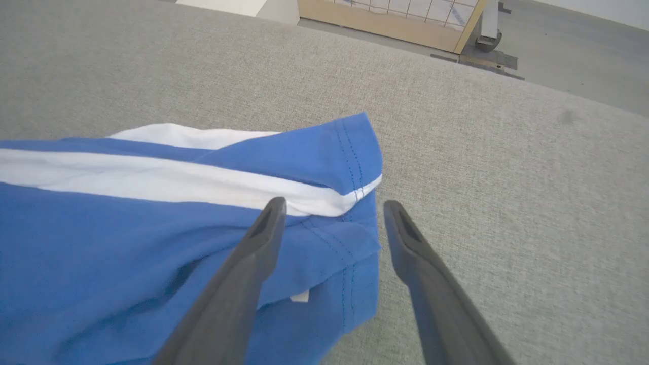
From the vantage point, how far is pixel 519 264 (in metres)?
0.140

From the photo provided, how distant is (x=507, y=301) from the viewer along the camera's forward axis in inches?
5.23

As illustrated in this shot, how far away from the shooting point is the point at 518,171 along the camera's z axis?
0.536 ft

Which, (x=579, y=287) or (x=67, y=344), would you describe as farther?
(x=579, y=287)

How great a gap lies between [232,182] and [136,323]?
0.077 m

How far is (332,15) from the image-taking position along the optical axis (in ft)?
2.306

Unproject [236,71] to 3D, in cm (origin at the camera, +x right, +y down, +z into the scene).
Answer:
(-7.2, -9.0, 20.5)

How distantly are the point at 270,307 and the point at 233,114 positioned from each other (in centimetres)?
13.5

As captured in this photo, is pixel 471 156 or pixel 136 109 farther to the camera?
pixel 136 109

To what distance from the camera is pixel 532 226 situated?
148 millimetres

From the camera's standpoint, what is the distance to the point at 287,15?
0.690 m

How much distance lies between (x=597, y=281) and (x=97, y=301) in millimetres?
258

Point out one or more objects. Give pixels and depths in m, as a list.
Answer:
- garment [127, 228]: 0.125 m

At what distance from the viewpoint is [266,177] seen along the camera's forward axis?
140mm

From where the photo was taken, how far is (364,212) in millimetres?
144

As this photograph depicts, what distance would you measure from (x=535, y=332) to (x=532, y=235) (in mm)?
53

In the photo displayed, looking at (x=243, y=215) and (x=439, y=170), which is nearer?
(x=243, y=215)

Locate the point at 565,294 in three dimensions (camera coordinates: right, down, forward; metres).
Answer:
(0.134, 0.064, 0.133)
